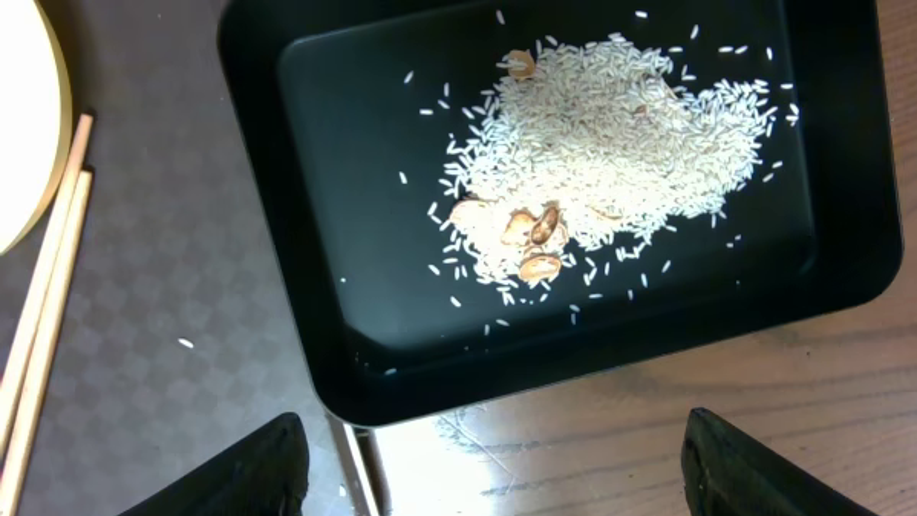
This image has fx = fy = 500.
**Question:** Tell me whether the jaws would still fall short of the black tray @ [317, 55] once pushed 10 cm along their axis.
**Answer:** yes

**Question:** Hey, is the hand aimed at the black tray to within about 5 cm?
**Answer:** no

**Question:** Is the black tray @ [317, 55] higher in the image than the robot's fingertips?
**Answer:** yes

